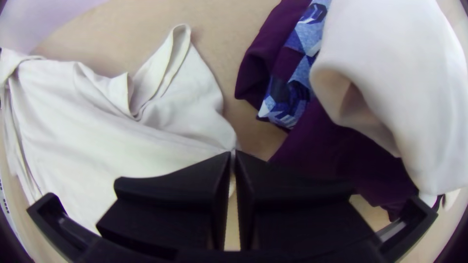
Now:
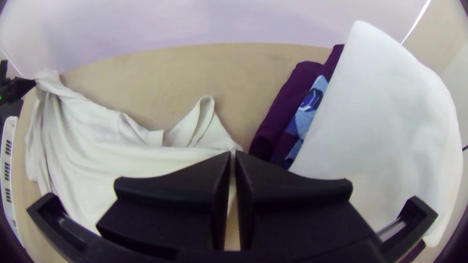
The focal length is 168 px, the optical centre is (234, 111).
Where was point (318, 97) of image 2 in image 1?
[320, 11]
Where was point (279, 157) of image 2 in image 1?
[279, 79]
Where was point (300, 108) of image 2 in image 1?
[299, 22]
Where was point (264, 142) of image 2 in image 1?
[257, 63]
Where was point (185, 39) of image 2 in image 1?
out of view
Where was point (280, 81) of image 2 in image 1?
[268, 9]
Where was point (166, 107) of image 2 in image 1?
[133, 46]
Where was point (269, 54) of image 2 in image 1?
out of view
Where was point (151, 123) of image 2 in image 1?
[116, 67]
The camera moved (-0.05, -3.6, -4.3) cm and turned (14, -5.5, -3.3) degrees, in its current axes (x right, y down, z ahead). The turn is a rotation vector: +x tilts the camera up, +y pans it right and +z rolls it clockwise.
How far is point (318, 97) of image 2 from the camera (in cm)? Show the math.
In image 1: (320, 11)
Lens distortion: too large to triangulate
Depth by eye ≈ 15.6 cm
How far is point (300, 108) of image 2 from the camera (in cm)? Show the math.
In image 1: (299, 22)
Lens distortion: too large to triangulate
Depth by eye ≈ 16.3 cm
